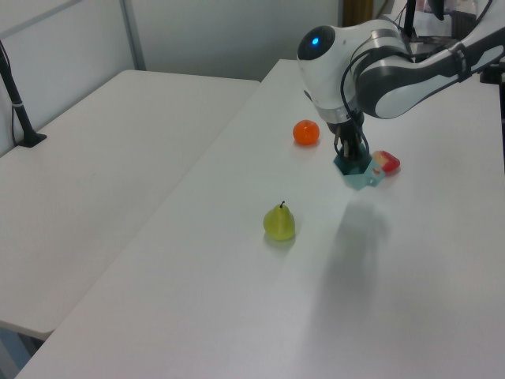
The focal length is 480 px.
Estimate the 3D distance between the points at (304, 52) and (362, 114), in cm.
21.6
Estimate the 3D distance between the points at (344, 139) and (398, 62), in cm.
24.4
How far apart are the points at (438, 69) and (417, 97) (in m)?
0.05
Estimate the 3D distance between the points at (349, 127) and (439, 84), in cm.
21.6
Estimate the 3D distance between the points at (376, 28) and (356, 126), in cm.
20.8
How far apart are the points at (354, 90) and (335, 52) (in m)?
0.11
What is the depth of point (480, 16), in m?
0.74
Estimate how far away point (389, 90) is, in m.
0.75
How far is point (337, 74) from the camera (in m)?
0.81
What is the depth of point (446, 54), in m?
0.74
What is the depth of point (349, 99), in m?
0.88
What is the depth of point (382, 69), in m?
0.75
